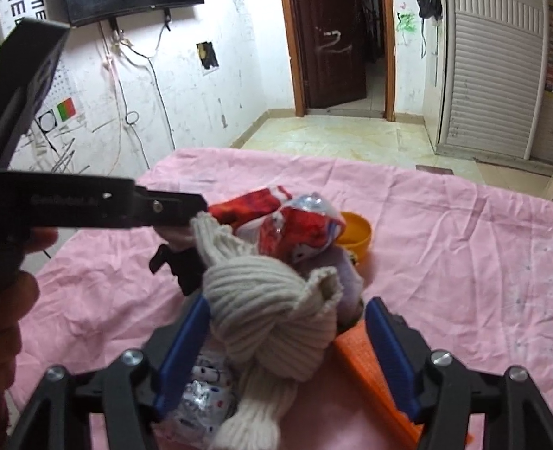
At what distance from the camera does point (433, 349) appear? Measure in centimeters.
Close to 14.0 centimeters.

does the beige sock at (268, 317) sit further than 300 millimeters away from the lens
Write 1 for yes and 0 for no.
0

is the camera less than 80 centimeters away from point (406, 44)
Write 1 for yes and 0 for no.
0

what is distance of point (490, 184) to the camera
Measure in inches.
Somewhere near 56.2 inches.

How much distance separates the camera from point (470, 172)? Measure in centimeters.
Roughly 153.6 centimeters.

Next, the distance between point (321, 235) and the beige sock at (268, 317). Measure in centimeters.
About 5.1 centimeters apart.

